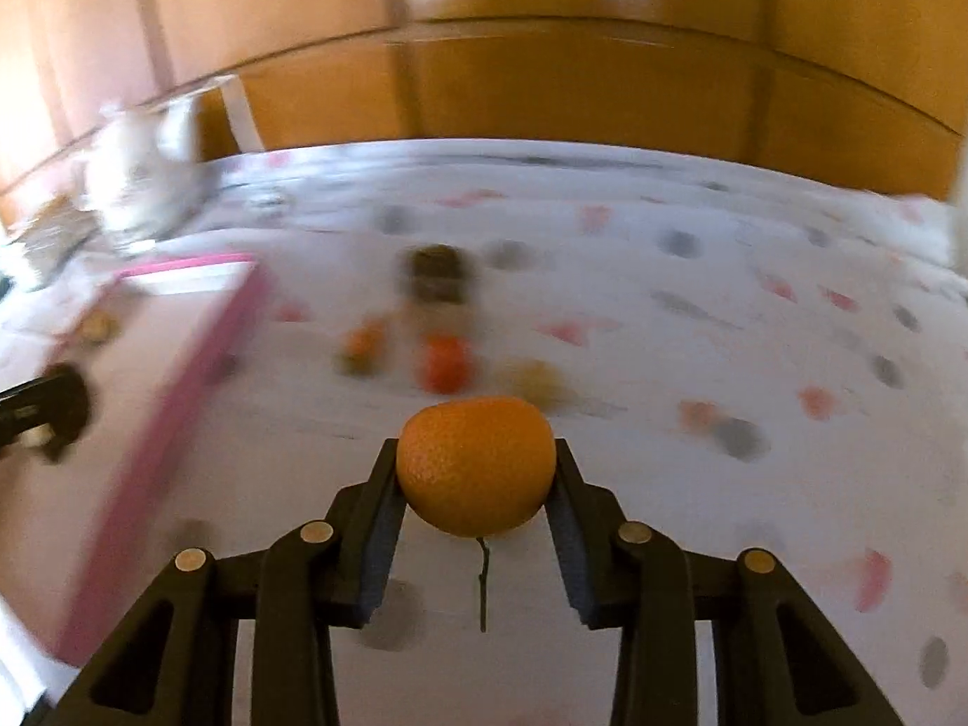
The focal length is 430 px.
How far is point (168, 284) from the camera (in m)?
0.31
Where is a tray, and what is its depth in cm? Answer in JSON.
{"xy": [150, 369], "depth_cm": 24.4}
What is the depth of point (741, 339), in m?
0.24
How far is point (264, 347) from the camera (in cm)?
25.5
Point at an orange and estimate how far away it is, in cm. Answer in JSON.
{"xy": [477, 464], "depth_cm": 9.3}
